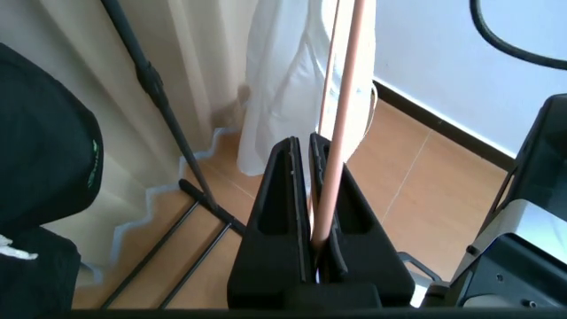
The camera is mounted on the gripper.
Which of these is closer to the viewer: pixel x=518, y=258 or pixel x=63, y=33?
Pixel x=518, y=258
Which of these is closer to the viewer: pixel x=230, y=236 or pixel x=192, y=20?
Pixel x=192, y=20
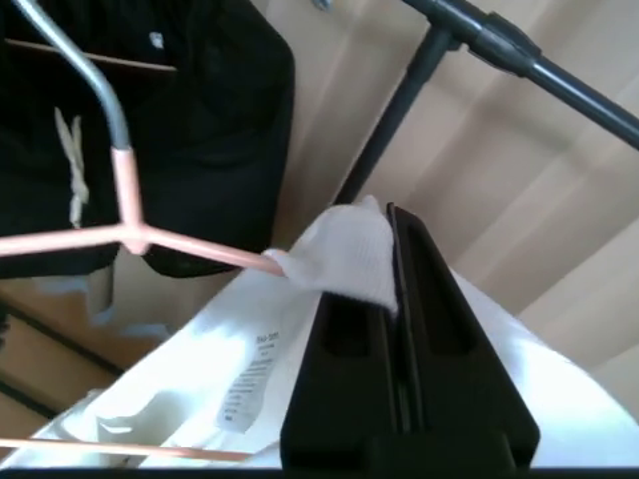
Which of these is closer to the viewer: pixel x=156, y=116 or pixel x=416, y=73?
Pixel x=416, y=73
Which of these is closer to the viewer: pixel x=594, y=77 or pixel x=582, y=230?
Pixel x=594, y=77
